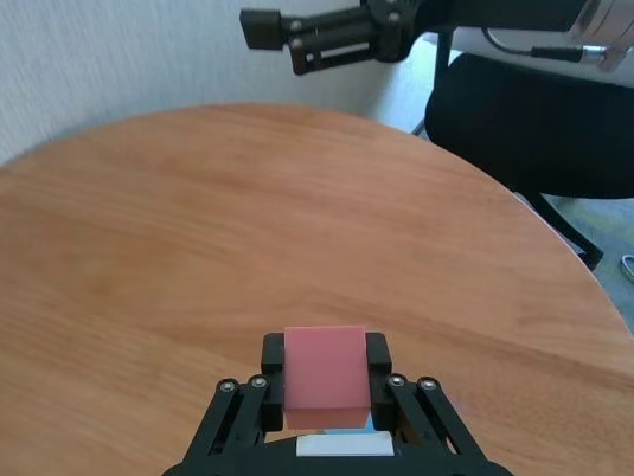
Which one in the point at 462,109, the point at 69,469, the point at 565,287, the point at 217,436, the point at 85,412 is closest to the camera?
the point at 217,436

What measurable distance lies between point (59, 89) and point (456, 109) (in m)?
0.87

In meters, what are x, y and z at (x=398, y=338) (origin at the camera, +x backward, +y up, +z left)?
(-0.332, -0.070, -0.057)

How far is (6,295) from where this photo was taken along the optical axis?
34.5 cm

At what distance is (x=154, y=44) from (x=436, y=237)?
409 mm

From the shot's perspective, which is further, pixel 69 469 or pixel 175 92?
pixel 175 92

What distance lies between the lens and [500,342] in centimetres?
33.1

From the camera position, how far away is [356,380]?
0.16 meters

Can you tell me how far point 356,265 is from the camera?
373 millimetres

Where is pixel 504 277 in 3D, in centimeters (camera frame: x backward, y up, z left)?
(-36.9, -3.1, -14.6)

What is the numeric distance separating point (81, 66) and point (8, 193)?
0.517ft

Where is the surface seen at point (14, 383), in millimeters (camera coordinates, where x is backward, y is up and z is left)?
(-300, -97, 201)

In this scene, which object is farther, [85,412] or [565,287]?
[565,287]

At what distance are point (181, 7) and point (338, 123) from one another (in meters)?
0.26

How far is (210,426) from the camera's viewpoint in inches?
5.02

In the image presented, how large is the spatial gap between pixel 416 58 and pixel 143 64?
1.04 m

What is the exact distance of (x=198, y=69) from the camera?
0.63 metres

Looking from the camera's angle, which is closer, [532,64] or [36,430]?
[36,430]

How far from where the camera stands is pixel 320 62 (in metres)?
0.20

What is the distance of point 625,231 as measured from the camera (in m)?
1.52

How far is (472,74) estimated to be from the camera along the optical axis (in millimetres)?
1200

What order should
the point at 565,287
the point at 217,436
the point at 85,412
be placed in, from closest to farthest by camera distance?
the point at 217,436 < the point at 85,412 < the point at 565,287

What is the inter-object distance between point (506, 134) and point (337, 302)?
2.732 ft
